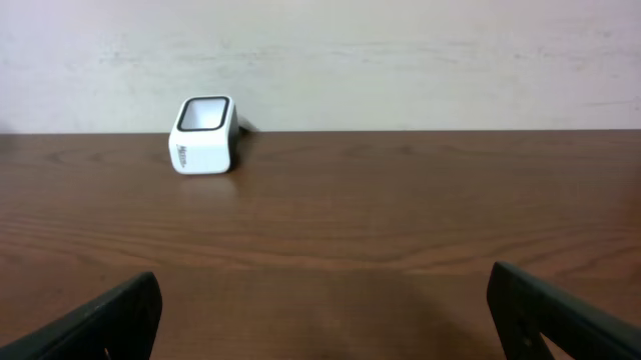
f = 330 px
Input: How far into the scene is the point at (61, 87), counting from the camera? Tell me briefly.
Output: It's about 605 millimetres away.
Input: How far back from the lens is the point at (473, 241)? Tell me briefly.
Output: Approximately 340 millimetres.
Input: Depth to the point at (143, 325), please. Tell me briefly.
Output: Its depth is about 85 millimetres.
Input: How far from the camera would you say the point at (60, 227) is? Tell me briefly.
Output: Its depth is about 396 millimetres.
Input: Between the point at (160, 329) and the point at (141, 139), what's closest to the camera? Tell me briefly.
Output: The point at (160, 329) sits closer.
